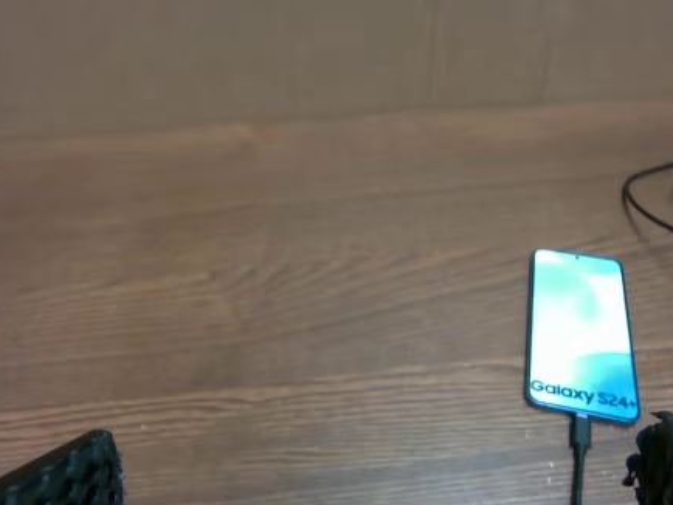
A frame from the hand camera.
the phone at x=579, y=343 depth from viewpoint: 381 mm
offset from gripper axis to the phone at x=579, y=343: Right: 162 mm, down: 139 mm
